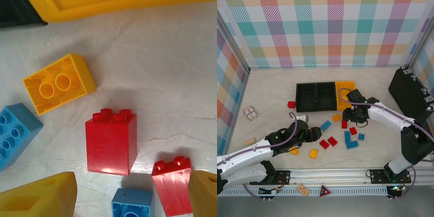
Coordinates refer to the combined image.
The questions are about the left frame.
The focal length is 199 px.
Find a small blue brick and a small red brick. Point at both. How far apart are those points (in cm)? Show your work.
Small blue brick: at (131, 210), depth ≈ 15.8 cm
Small red brick: at (172, 185), depth ≈ 15.2 cm
Difference across the image ≈ 3.9 cm
Depth difference = 15.8 − 15.2 = 0.6 cm
Distance = √(difference across the image² + depth difference²) = √(3.9² + 0.6²) = 3.9 cm
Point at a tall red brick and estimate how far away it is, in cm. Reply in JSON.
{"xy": [111, 143], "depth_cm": 13.9}
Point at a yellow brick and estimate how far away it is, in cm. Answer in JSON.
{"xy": [61, 83], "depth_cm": 15.2}
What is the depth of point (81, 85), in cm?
15.2
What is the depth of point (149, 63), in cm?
15.3
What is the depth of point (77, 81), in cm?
15.0
